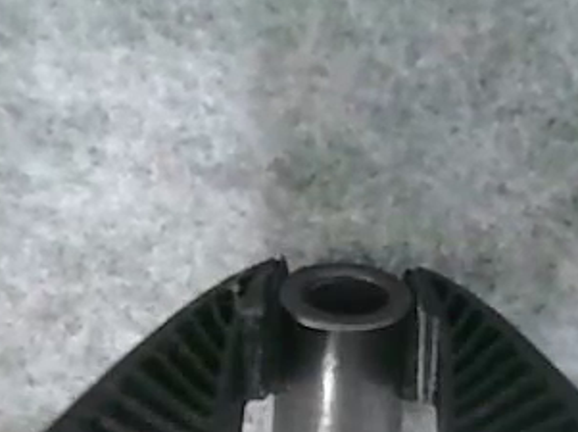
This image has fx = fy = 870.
### Depth of the point at (442, 304) from the viewer?
around 11.8 centimeters

### Guess how far the point at (350, 150) is from the lens.
around 12.1 centimeters

### I'd like the distance from the camera to the point at (494, 4).
around 10.8 centimeters

### The point at (365, 125) closer than 6 centimeters to the lens?
no

### What's the camera depth reading for the point at (287, 235)?
around 12.8 centimeters

